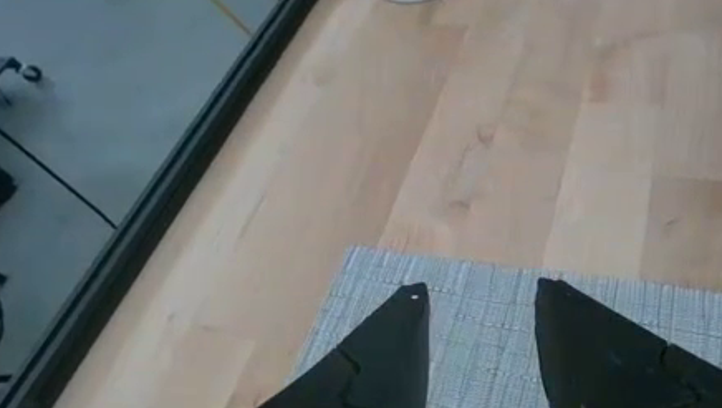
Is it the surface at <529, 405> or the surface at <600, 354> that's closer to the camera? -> the surface at <600, 354>
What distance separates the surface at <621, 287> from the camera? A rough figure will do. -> approx. 237 mm
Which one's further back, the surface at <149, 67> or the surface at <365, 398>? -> the surface at <149, 67>
